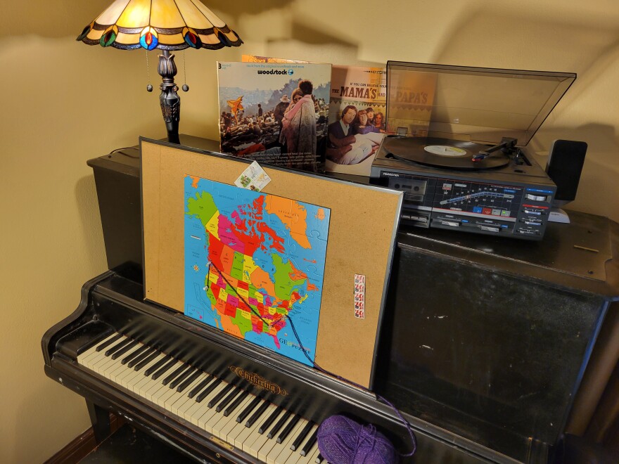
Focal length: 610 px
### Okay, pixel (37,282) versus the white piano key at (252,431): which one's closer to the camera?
the white piano key at (252,431)

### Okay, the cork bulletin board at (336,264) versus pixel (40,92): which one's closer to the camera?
the cork bulletin board at (336,264)

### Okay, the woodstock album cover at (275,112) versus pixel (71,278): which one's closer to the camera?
the woodstock album cover at (275,112)

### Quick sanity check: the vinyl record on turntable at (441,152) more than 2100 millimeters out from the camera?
no

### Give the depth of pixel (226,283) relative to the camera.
157.7 centimeters

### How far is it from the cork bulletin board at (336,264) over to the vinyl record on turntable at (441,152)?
36.0 centimeters

